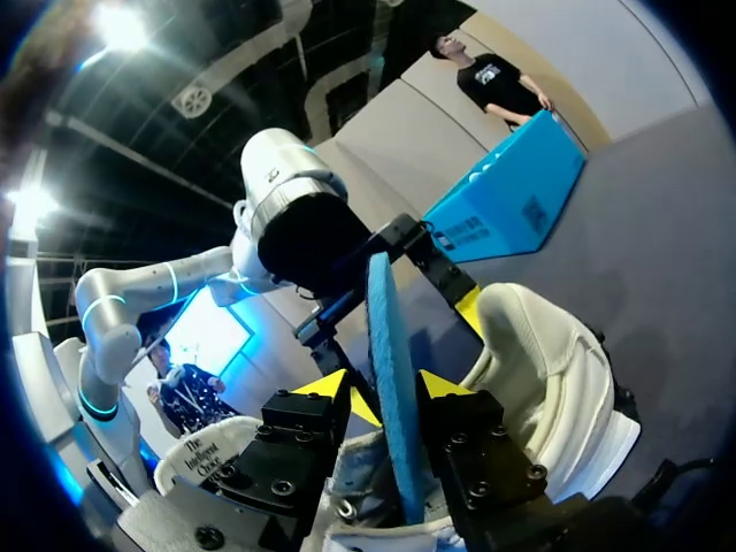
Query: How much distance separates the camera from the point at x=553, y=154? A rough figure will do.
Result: I'd say 314 mm.
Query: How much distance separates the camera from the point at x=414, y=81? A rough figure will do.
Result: I'd say 1511 mm.
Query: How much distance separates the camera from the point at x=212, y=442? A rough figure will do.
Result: I'd say 74 mm.
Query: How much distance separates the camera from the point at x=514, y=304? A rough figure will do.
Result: I'd say 78 mm.
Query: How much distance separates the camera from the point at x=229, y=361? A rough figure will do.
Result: I'd say 1648 mm.
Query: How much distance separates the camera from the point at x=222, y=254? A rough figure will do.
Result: I'd say 530 mm.
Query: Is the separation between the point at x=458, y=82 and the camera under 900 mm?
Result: nope
